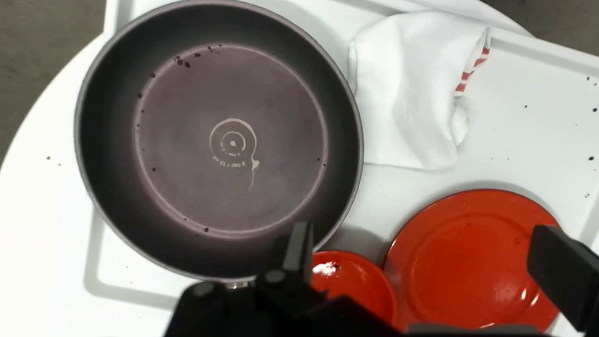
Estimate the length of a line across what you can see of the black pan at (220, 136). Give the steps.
Physical size ≈ 31.3 cm
Edge pixels: (90, 194), (344, 80)
Apparent size = √((344 − 90)² + (194 − 80)²) = 278 px
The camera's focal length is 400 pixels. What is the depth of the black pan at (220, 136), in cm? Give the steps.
Distance from the camera = focal length × physical size ÷ apparent size = 400 × 31.3 ÷ 278 = 45.0 cm
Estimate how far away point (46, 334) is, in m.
0.556
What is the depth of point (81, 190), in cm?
50.9
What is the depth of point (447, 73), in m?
0.453
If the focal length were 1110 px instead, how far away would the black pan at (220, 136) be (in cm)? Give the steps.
Distance from the camera = focal length × physical size ÷ apparent size = 1110 × 31.3 ÷ 278 = 125.0 cm
